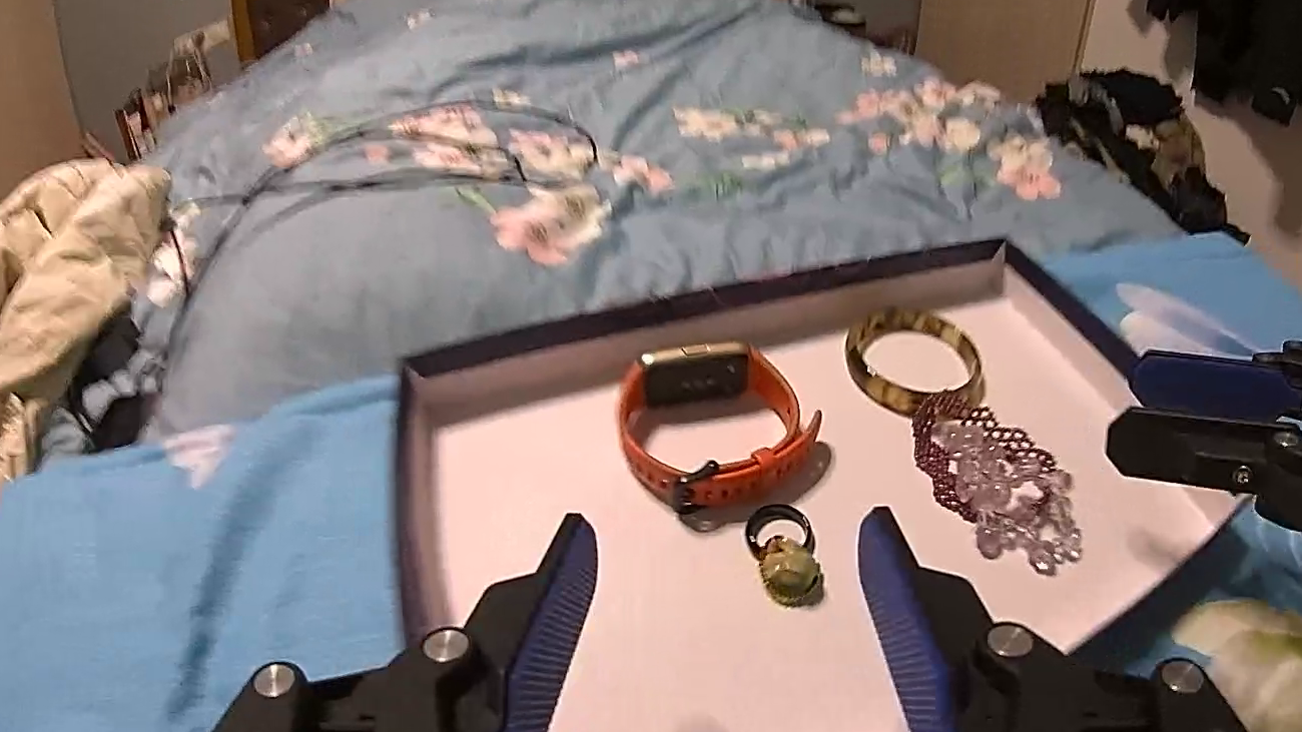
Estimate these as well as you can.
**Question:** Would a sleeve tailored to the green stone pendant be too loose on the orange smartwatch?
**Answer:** No.

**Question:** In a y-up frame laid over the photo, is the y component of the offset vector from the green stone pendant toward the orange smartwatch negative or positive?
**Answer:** Positive.

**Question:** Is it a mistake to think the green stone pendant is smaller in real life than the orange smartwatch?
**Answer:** No.

